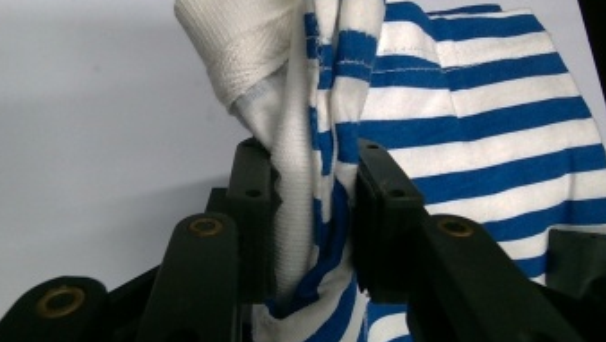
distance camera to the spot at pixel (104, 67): 20.0 cm
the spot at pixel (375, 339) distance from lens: 12.1 cm
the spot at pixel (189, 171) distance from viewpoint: 21.4 cm
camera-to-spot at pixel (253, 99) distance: 9.7 cm
